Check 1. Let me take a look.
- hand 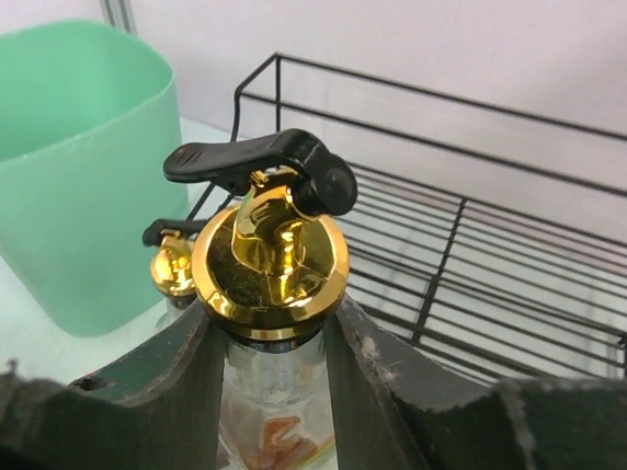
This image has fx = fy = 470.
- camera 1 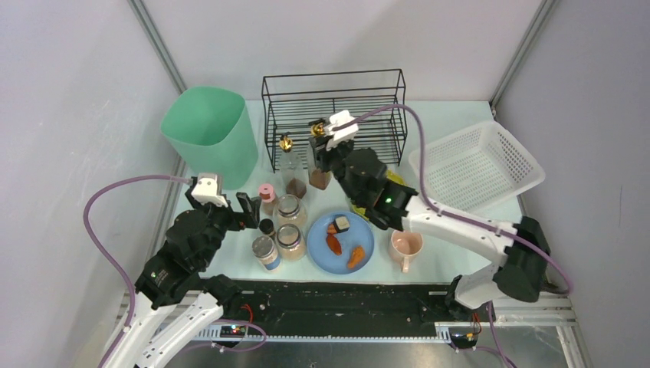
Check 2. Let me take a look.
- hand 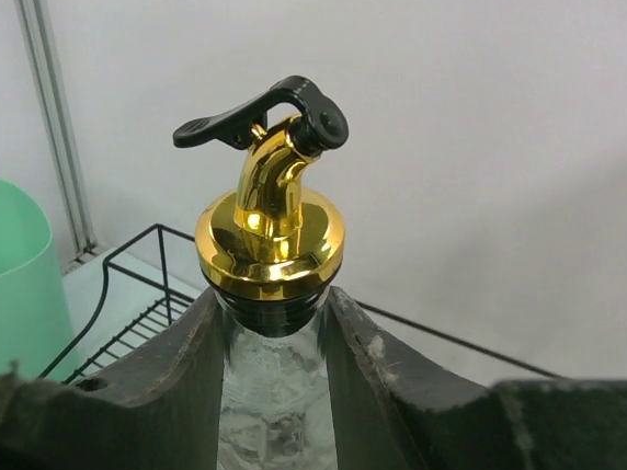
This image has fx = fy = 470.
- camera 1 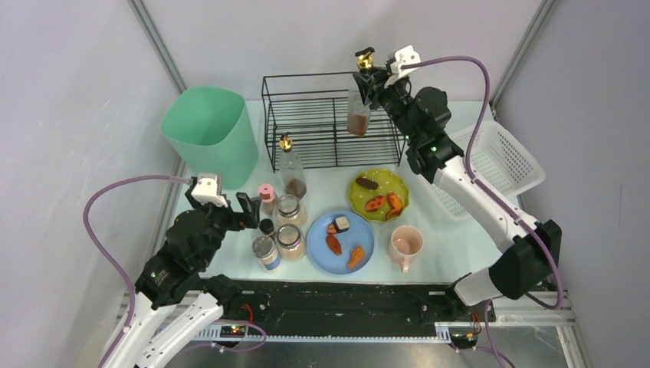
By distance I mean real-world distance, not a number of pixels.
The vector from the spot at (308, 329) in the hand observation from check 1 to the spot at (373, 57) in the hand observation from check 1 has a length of 0.535 m.
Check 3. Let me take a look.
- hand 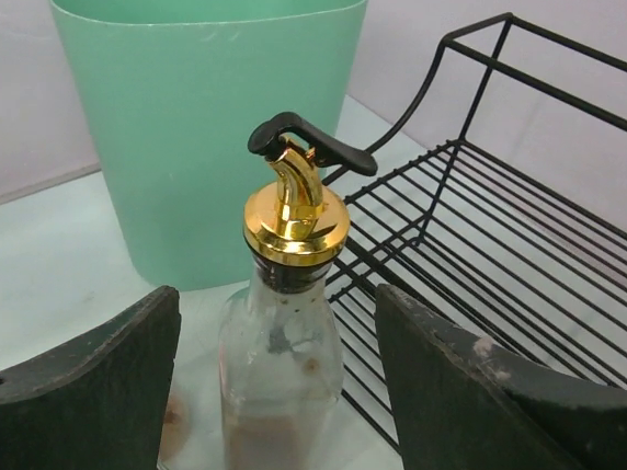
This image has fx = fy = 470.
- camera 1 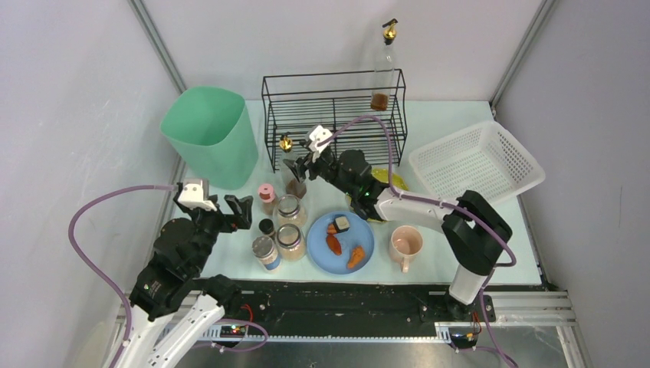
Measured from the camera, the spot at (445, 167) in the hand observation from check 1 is 0.641 m away.
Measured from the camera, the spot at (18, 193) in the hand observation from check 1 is 0.333 m away.
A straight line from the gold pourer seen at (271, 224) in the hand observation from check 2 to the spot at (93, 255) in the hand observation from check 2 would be 0.852 m long.
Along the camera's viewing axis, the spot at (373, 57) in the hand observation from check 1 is 0.585 m out.
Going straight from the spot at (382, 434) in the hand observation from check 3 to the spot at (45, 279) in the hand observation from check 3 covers 0.333 m.
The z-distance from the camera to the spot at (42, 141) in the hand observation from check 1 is 0.512 m.
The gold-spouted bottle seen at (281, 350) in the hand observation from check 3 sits 0.180 m from the camera.
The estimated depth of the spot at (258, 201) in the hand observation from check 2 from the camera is 0.101 m.
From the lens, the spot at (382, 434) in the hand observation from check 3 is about 0.368 m away.
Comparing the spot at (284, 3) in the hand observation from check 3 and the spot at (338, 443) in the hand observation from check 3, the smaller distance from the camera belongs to the spot at (338, 443) in the hand observation from check 3.
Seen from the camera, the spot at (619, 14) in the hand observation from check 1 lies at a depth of 0.456 m.
